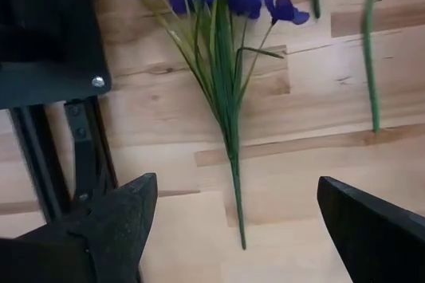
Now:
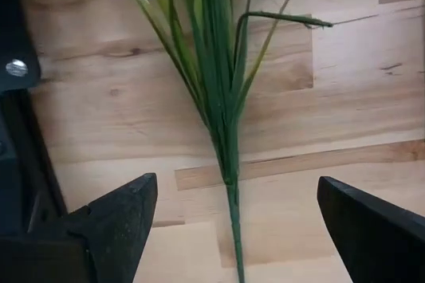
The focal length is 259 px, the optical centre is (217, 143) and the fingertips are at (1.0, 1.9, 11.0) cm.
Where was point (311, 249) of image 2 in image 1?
[297, 213]
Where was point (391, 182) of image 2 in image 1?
[350, 161]
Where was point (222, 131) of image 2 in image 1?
[227, 125]
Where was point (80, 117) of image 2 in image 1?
[131, 114]
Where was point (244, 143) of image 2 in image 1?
[243, 132]
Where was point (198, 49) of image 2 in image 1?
[211, 69]
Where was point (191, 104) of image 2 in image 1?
[207, 105]
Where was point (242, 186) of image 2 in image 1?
[242, 164]
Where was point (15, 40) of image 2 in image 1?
[96, 64]
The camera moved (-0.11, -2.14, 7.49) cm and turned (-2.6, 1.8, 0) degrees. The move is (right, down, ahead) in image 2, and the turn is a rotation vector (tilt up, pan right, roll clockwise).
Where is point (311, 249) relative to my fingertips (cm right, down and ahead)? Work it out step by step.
In image 1: (297, 213)
Lens distortion: small
With the camera's turn undone = (297, 213) rotated by (2.6, -1.8, 0) degrees = (287, 200)
Shift in y = 200 - 249 = -49 px
Pixels from centre = 200 - 143 = 57 px
Depth = (focal length * move down - pixels from centre * move ahead) / shift = (259 * (-2.14) - 57 * 7.49) / (-49) = (-554.26 - 426.93) / (-49) = -981.19 / (-49) = 20.0 cm
Right of the camera = (x - centre x) * depth / focal length = (311 - 217) * 20.0 / 259 = 7.3 cm
Down from the camera = (y - centre y) * depth / focal length = (249 - 143) * 20.0 / 259 = 8.2 cm
Offset = (right, down, depth) - fingertips = (7.3, 8.2, 20.0) - (1.0, 1.9, 11.0) = (6.3, 6.3, 9.0) cm
Between the fingers? no
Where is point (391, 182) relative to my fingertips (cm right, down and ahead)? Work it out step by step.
In image 1: (350, 161)
Lens distortion: small
With the camera's turn undone = (350, 161) rotated by (2.6, -1.8, 0) degrees = (340, 149)
Shift in x = 340 - 391 = -51 px
Pixels from centre = 340 - 217 = 123 px
Depth = (focal length * move right - pixels from centre * move ahead) / shift = (259 * (-0.11) - 123 * 7.49) / (-51) = (-28.49 - 921.27) / (-51) = -949.76 / (-51) = 18.6 cm
Right of the camera: about 12.7 cm
Down from the camera: about 2.8 cm
Offset = (right, down, depth) - fingertips = (12.7, 2.8, 18.6) - (1.0, 1.9, 11.0) = (11.7, 0.9, 7.6) cm
Between the fingers? no
